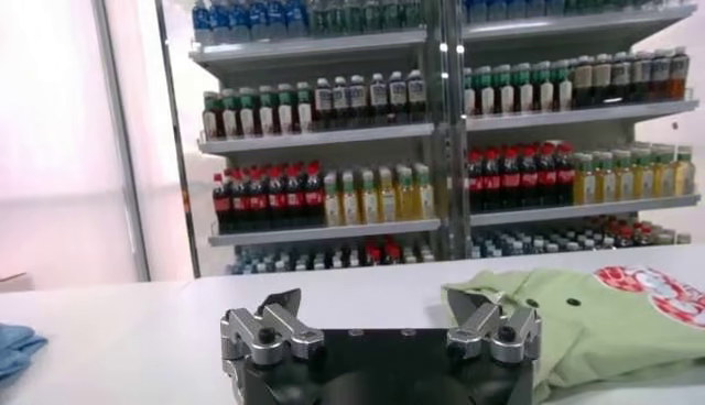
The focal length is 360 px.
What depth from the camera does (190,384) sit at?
38.1 cm

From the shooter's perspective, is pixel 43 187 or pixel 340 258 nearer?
pixel 340 258

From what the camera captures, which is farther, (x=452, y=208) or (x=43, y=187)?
(x=43, y=187)

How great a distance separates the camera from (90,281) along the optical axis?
6.873 ft

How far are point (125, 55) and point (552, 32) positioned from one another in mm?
2026

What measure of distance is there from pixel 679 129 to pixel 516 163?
96.5 centimetres

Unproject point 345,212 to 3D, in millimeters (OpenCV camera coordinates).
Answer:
(-28, 18, 1389)

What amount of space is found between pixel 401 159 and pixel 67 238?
1932mm

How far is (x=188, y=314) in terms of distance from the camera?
55.0cm

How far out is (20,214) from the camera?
2031 mm

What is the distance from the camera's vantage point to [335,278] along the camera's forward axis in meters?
0.650

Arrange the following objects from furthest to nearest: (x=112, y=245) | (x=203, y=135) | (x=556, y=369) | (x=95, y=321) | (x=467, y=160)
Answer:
(x=112, y=245)
(x=203, y=135)
(x=467, y=160)
(x=95, y=321)
(x=556, y=369)

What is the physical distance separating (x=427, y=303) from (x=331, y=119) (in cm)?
99.8

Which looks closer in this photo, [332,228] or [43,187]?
[332,228]

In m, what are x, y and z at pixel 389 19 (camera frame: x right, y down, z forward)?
(0.136, -0.700, 1.341)

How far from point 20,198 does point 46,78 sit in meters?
0.687

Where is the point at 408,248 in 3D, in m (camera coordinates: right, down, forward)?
(0.234, 0.169, 1.535)

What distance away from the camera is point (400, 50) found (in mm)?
1402

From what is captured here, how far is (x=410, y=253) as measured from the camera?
147.3 cm

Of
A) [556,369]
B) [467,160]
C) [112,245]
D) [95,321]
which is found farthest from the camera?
[112,245]

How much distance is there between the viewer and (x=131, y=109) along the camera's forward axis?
193.2 cm

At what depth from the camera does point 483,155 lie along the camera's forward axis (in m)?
1.442

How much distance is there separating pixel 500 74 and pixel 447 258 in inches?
28.11
